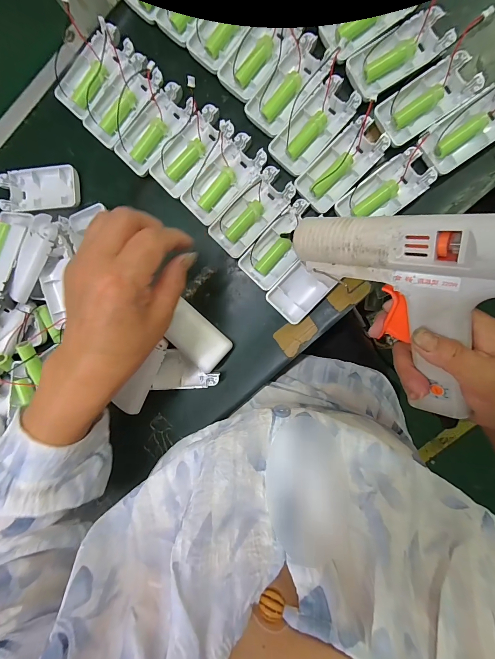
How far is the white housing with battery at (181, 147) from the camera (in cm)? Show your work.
Edges: (214, 106), (163, 189)
Real span ≈ 10.3 cm
Span in the image = √((214 - 163)² + (189 - 106)²) = 97 px
Focal length ≈ 300 px
Depth = focal length × real span / span in the image = 300 × 10.3 / 97 = 31.9 cm
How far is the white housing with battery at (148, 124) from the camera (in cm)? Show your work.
Edges: (181, 90), (125, 164)
Real span ≈ 10.0 cm
Span in the image = √((181 - 125)² + (164 - 90)²) = 93 px
Depth = focal length × real span / span in the image = 300 × 10.0 / 93 = 32.3 cm
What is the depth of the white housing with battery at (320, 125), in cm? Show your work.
Edges: (342, 78), (272, 159)
Real span ≈ 10.8 cm
Span in the image = √((342 - 272)² + (159 - 78)²) = 107 px
Depth = focal length × real span / span in the image = 300 × 10.8 / 107 = 30.3 cm
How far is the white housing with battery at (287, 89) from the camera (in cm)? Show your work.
Edges: (316, 36), (249, 119)
Real span ≈ 10.7 cm
Span in the image = √((316 - 249)² + (119 - 36)²) = 107 px
Depth = focal length × real span / span in the image = 300 × 10.7 / 107 = 30.0 cm
